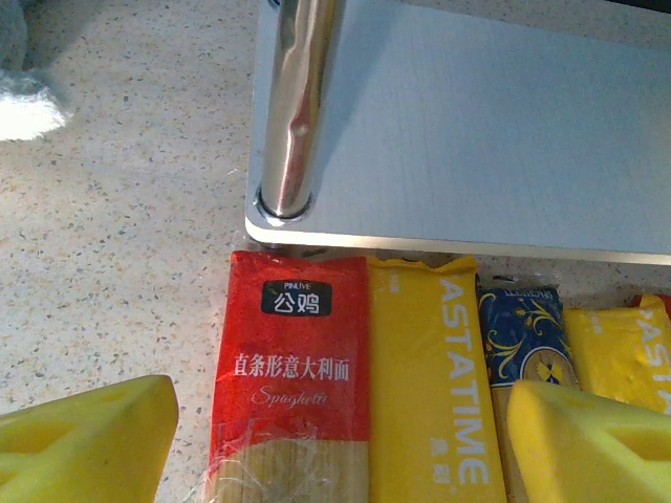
How far left or right should I steer the arm to line up with the yellow pack at <434, 447> in inches? Number only. Use signs: + is right. Answer: 2.0
Can you confirm the jaws are lined up with the shiny metal leg at <308, 26> to within 1.4 in? Answer yes or no. Answer: No
How far to go forward till I'm level with the shiny metal leg at <308, 26> in inches? Number only. Answer: 3.3
Is the red pack at <291, 372> found on the right side of the jaws from the camera's view? Answer yes or no. Answer: No
Robot, how far forward along the gripper's axis is the yellow pack at <434, 447> from your fingertips in inches? Number only. Answer: 3.1
In the gripper frame, how far must I translate up or down so I'm aligned with the yellow pack at <434, 447> in inches? Number only. Count down as positive. Answer: 4.7
what's the forward distance to the red pack at <291, 372> from the fingertips along the gripper's pointing direction
Give it in inches. Number only. Answer: 3.8
